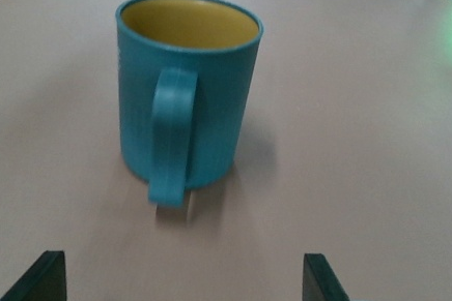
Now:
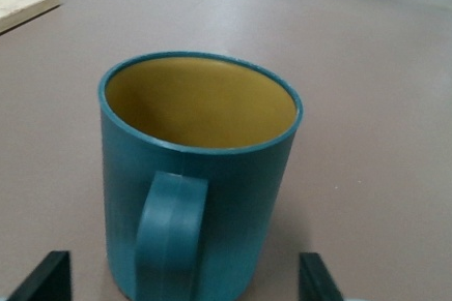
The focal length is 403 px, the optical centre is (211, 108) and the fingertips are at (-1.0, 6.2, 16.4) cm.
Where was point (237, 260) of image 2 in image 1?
[219, 142]
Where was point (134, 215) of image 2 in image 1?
[145, 108]
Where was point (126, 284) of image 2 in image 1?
[140, 166]
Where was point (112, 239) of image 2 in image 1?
[126, 135]
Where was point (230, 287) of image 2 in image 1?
[215, 164]
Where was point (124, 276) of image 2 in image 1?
[138, 160]
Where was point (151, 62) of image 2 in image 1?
[151, 0]
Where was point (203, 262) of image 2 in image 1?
[195, 138]
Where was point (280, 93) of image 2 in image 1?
[248, 21]
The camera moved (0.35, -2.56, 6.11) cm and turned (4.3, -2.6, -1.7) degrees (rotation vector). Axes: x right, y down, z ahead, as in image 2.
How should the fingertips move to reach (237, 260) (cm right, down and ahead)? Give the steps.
In image 1: (219, 142)
Lens distortion: small
Corrected for the turn = (219, 142) rotated by (-4.3, 2.6, 1.7) degrees = (236, 173)
Shift in y = 173 - 260 = -87 px
Pixels from centre = 173 - 108 = 65 px
Depth = (focal length × move down - pixels from centre × move ahead) / shift = (403 × (-2.56) - 65 × 6.11) / (-87) = (-1031.68 - 397.15) / (-87) = -1428.83 / (-87) = 16.4 cm
Right of the camera = (x - centre x) × depth / focal length = (237 - 211) × 16.4 / 403 = 1.1 cm
Down from the camera = (y - centre y) × depth / focal length = (260 - 108) × 16.4 / 403 = 6.2 cm
From the fingertips = (right, down, depth) - fingertips = (1.1, 6.2, 16.4) - (-1.0, 6.2, 16.4) = (2.1, 0.0, 0.0) cm
If I closed now, would that point be between the fingertips? maybe
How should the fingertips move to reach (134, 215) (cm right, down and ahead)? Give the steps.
In image 1: (145, 108)
Lens distortion: small
Corrected for the turn = (145, 108) rotated by (-4.3, 2.6, 1.7) degrees = (163, 137)
Shift in y = 137 - 215 = -78 px
Pixels from centre = 137 - 108 = 29 px
Depth = (focal length × move down - pixels from centre × move ahead) / shift = (403 × (-2.56) - 29 × 6.11) / (-78) = (-1031.68 - 177.19) / (-78) = -1208.87 / (-78) = 15.5 cm
Right of the camera = (x - centre x) × depth / focal length = (134 - 211) × 15.5 / 403 = -3.0 cm
Down from the camera = (y - centre y) × depth / focal length = (215 - 108) × 15.5 / 403 = 4.1 cm
From the fingertips = (right, down, depth) - fingertips = (-3.0, 4.1, 15.5) - (-1.0, 6.2, 16.4) = (-2.0, -2.1, -0.9) cm
If I closed now, would that point be between the fingertips? no
